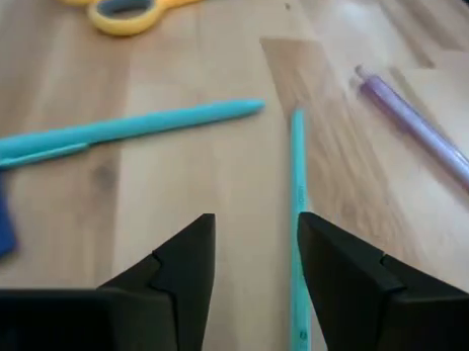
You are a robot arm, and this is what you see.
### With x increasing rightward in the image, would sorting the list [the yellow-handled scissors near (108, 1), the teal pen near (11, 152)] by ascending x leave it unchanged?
no

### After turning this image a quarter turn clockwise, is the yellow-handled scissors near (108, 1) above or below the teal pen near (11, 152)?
below

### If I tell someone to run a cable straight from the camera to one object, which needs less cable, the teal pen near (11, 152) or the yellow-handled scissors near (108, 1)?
the teal pen

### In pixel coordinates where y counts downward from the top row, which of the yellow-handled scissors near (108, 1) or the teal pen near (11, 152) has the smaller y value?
the yellow-handled scissors

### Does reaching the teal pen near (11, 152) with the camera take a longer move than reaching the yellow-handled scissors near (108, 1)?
no

